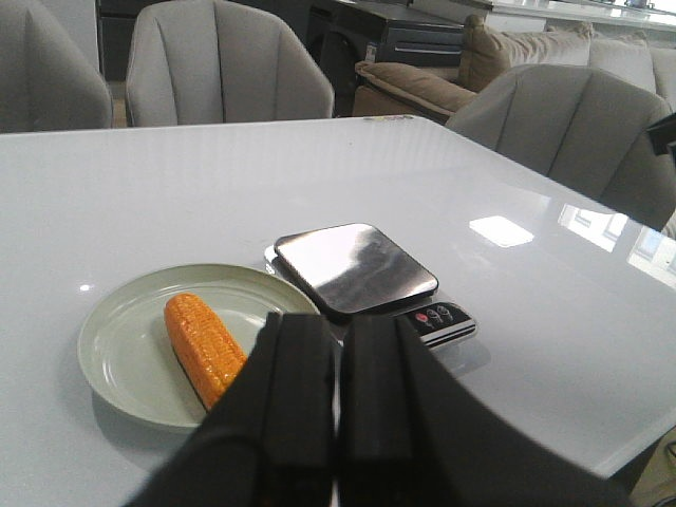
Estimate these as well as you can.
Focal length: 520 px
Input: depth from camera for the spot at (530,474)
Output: around 0.062 metres
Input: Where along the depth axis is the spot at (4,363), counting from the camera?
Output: around 0.399 metres
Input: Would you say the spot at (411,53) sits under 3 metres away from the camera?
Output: yes
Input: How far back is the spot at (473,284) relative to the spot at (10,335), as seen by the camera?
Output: around 0.187 metres
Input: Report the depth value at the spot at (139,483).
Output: around 0.336 metres
